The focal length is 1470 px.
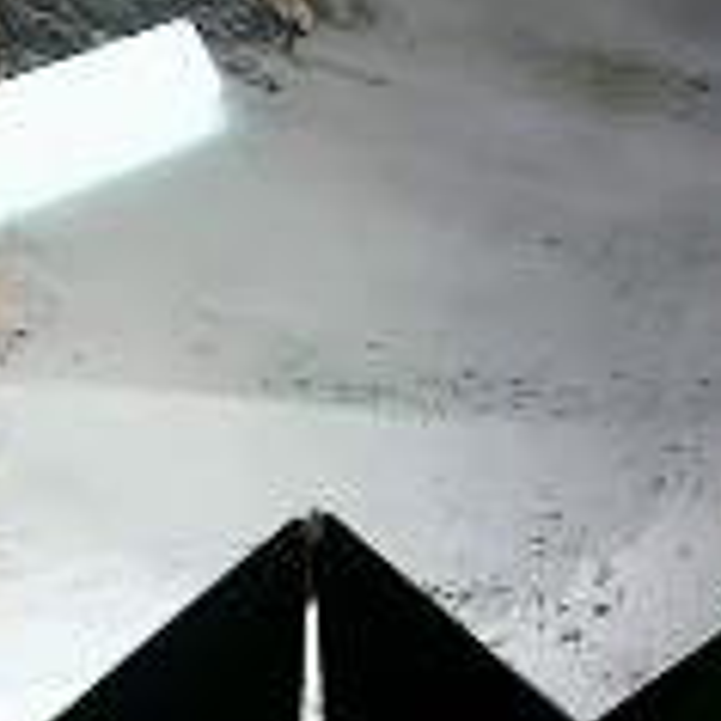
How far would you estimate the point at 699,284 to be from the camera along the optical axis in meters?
0.805

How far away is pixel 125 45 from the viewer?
0.725 meters

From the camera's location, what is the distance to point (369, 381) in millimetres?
723

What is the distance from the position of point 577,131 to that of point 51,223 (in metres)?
0.294

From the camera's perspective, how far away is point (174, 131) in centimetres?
72.1

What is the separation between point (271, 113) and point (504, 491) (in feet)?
0.733

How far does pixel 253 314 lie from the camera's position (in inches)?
27.95

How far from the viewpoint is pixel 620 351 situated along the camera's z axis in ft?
2.549

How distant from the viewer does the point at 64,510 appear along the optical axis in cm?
65.2

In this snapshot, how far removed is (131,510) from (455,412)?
0.566 ft

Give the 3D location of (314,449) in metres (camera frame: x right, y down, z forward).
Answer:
(-0.022, 0.042, 0.704)

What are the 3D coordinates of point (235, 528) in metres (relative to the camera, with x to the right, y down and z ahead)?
(-0.058, 0.078, 0.679)

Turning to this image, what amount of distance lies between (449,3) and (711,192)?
7.05 inches

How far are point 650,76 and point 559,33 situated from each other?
58 mm

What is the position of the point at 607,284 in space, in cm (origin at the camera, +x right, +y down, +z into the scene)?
(13.0, -4.0, 78.5)

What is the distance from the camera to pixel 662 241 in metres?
0.804

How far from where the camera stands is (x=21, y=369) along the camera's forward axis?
66.1 cm

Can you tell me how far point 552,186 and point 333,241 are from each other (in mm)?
132
